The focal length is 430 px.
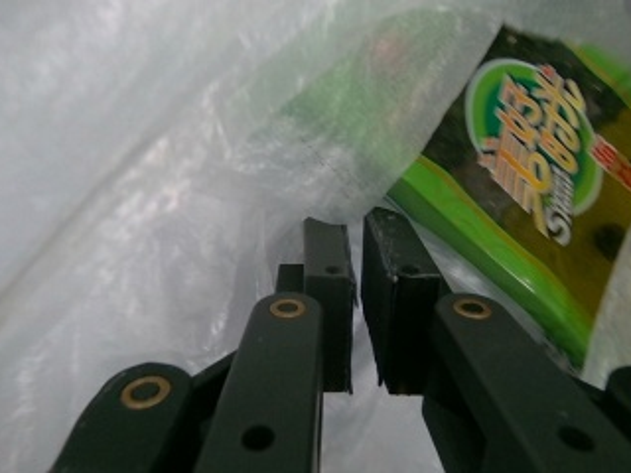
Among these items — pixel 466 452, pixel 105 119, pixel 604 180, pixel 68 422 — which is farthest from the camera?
pixel 604 180

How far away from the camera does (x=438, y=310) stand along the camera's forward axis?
0.239ft

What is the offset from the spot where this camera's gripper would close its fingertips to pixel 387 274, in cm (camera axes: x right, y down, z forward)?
(0.5, 0.5, -3.2)

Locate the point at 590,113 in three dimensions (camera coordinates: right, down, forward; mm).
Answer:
(92, -41, 143)

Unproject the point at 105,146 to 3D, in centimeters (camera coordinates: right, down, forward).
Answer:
(-5.2, -2.2, 10.4)

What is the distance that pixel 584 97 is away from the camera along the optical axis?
0.144 m

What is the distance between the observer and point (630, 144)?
14.5cm

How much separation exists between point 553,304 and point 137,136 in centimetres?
11.8

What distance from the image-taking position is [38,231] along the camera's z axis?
0.093m

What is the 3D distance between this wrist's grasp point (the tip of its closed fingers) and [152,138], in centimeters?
5.8

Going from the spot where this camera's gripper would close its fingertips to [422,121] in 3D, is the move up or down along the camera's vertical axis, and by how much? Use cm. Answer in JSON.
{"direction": "up", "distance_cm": 3.1}

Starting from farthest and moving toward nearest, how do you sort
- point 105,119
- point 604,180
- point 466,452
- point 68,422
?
point 604,180
point 105,119
point 68,422
point 466,452

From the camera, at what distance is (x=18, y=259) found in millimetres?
90

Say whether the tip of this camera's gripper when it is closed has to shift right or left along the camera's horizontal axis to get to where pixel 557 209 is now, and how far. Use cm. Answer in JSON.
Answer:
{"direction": "right", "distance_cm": 6.2}

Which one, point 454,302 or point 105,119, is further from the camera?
point 105,119

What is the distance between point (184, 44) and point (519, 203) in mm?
105

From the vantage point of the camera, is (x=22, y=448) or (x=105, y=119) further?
(x=105, y=119)

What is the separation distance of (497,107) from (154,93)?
3.89 inches

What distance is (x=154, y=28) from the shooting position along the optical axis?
115 mm

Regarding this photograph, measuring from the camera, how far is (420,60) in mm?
118

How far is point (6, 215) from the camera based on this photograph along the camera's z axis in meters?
0.091

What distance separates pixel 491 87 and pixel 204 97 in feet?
0.281

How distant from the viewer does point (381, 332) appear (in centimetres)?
8.3

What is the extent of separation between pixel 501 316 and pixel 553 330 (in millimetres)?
47

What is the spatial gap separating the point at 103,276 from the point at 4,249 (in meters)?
0.021

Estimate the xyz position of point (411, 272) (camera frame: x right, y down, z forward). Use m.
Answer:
(0.018, 0.007, 0.081)

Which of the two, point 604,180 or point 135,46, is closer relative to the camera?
point 135,46
